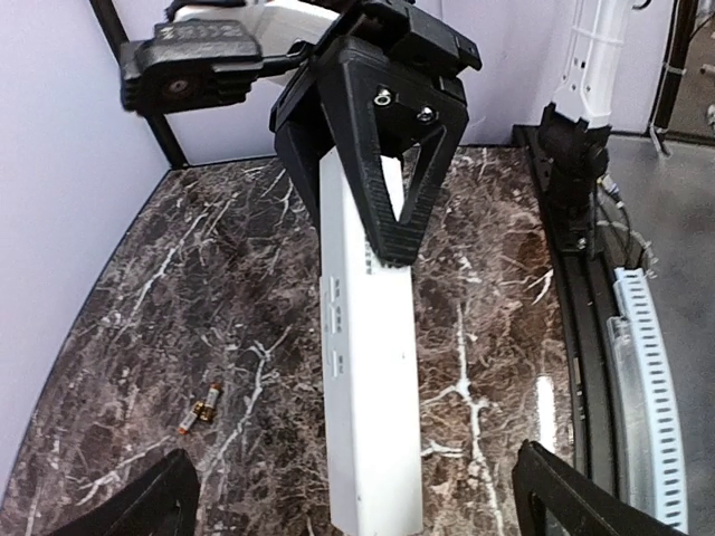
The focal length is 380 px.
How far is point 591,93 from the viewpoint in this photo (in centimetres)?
32.5

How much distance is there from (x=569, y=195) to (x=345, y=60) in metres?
0.43

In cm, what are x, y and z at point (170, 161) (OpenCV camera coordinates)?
(-41.2, -25.1, 79.9)

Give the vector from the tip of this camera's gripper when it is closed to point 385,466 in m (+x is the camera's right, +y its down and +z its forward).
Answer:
(0.010, 0.014, 0.027)

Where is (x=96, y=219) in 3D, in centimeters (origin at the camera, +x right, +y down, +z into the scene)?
(-46.9, -9.4, 60.5)

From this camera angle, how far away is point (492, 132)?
0.65 m

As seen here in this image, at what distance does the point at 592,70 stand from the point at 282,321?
456 millimetres

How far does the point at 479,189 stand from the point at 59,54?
2.480ft

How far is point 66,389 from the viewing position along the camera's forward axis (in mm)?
440

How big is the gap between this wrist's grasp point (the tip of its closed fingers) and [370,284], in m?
0.06

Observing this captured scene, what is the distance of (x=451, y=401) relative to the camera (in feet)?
1.16

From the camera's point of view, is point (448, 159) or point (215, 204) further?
point (215, 204)

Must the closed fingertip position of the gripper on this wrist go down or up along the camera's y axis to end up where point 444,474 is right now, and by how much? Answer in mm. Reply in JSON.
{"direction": "down", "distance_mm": 132}

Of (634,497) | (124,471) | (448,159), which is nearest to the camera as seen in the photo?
(448,159)

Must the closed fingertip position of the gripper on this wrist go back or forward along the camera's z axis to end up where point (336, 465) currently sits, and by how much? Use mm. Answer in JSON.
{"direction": "forward", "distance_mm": 36}

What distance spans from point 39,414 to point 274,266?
1.435ft

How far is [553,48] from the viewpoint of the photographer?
0.49m

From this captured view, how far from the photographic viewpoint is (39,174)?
475mm

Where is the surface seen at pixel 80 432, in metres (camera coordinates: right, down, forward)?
(-0.356, 0.217, 0.392)

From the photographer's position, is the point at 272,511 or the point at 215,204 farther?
the point at 215,204

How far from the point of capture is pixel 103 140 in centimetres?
60.7

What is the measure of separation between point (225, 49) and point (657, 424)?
0.45 m

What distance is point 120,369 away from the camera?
449 mm

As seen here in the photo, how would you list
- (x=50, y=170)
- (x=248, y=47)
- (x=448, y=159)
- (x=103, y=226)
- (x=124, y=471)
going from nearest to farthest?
(x=248, y=47) → (x=448, y=159) → (x=124, y=471) → (x=50, y=170) → (x=103, y=226)

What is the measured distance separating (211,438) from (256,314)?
163 mm

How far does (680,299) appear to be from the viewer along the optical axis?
34.8 centimetres
